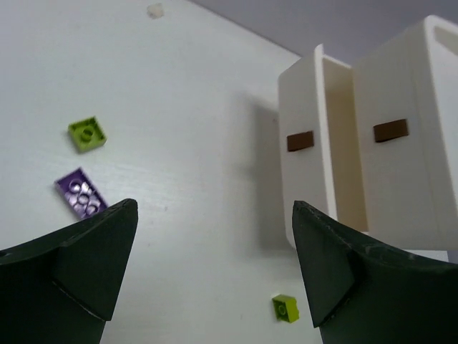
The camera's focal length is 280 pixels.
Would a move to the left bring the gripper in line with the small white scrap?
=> Yes.
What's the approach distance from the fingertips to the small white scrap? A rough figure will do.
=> 0.38 metres.
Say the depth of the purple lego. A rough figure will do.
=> 0.32 metres.
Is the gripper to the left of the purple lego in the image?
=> No.
